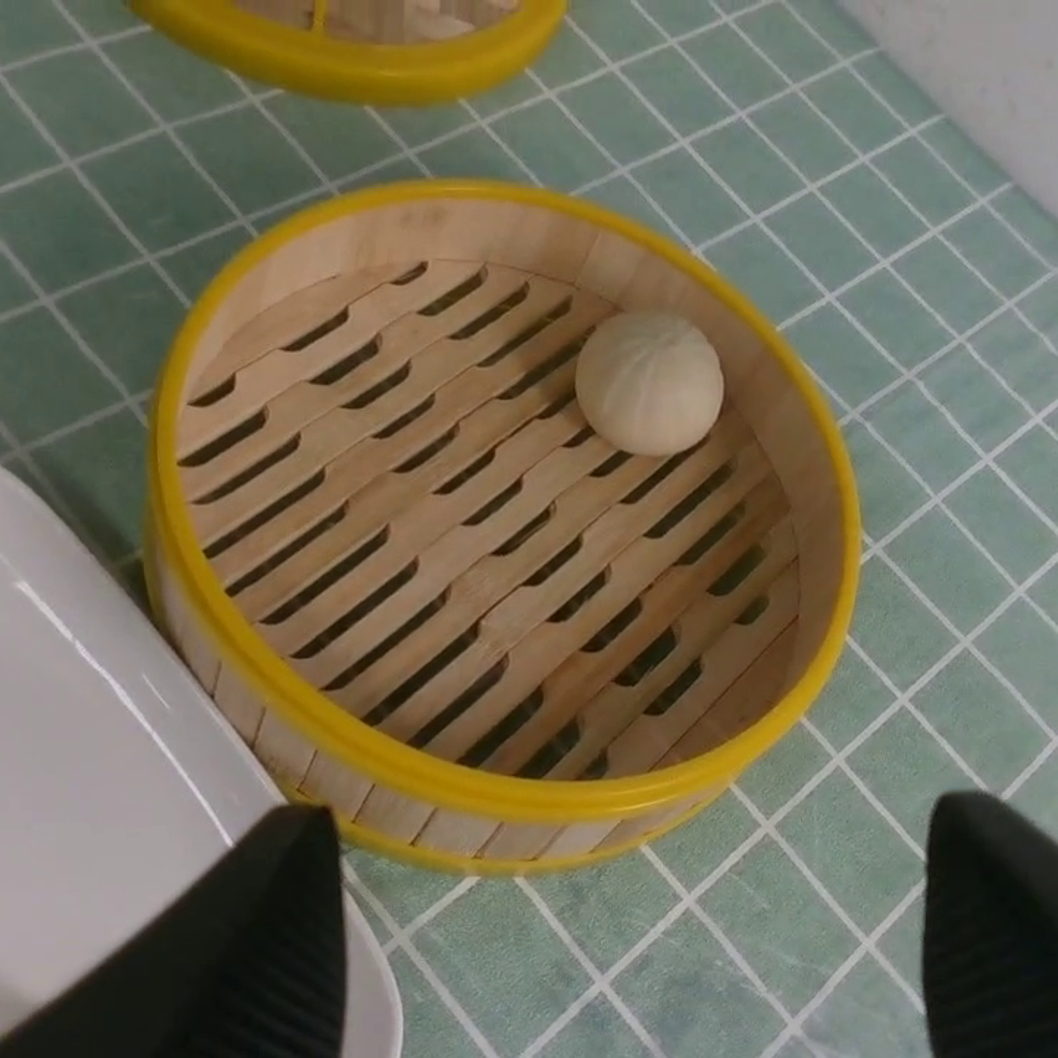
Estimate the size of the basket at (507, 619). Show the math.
Actual size ≈ 22.2 cm
Edges: (261, 236), (720, 791)
Apparent size = √((720 − 261)² + (791 − 236)²) = 720 px
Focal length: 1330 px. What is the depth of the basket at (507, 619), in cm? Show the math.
Depth = focal length × actual size / apparent size = 1330 × 22.2 / 720 = 41.0 cm
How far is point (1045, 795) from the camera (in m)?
0.489
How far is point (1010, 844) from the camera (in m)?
0.103
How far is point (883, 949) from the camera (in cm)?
43.9
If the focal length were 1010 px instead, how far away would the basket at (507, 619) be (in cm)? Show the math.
Depth = focal length × actual size / apparent size = 1010 × 22.2 / 720 = 31.1 cm
